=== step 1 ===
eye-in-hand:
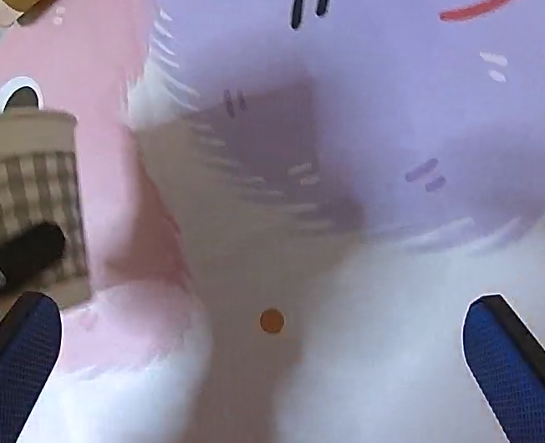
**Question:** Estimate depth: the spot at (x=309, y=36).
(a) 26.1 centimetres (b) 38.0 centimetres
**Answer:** a

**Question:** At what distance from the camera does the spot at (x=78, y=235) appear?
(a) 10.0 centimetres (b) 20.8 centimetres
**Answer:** b

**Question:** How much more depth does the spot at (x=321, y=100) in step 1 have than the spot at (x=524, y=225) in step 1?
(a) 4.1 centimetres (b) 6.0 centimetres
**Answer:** a

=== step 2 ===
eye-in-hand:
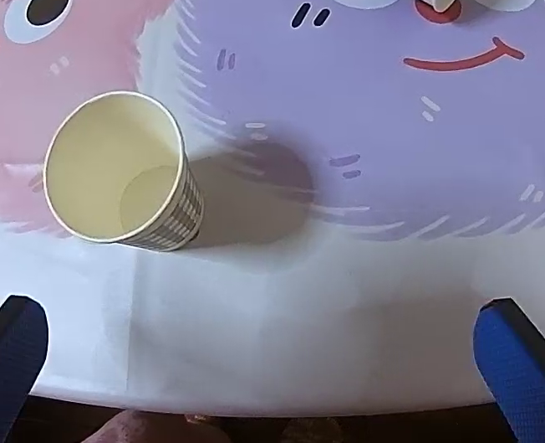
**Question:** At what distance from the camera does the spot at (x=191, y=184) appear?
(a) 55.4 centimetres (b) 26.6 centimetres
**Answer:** b

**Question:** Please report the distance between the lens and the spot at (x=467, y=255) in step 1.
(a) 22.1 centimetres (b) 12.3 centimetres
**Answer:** a

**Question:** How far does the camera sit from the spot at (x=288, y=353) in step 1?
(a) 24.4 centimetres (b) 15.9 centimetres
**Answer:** a

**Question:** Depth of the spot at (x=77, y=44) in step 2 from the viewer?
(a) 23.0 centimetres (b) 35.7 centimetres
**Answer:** b

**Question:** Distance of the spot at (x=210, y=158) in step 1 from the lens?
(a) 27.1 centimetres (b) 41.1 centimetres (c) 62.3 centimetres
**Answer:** a

